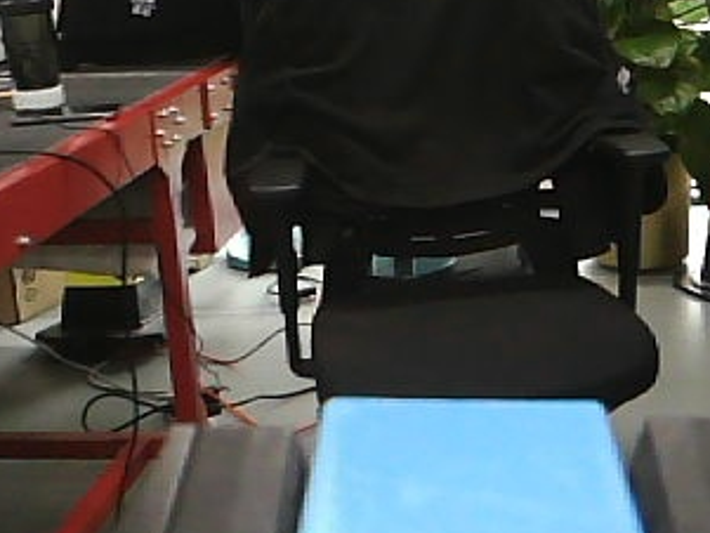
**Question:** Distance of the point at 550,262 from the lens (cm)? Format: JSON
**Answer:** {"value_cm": 193.6}

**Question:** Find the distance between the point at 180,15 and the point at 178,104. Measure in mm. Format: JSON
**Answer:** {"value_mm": 307}

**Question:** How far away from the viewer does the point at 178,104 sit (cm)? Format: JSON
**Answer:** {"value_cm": 206.0}

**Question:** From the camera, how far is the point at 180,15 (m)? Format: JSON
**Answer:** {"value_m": 2.286}

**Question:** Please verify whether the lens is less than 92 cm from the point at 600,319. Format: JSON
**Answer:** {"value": false}

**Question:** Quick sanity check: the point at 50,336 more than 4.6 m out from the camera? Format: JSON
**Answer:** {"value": false}

